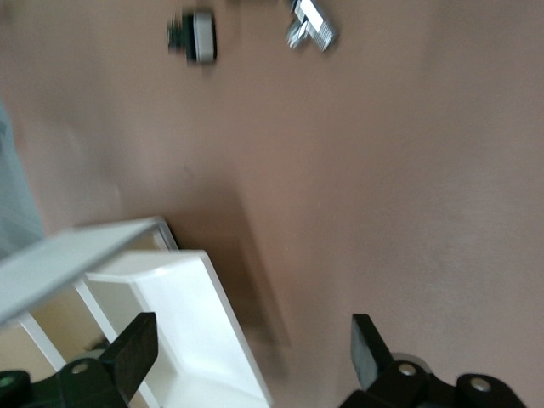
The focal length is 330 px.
### What is the distance that the fingertips are from the switch located at (197, 36)?
About 307 millimeters.

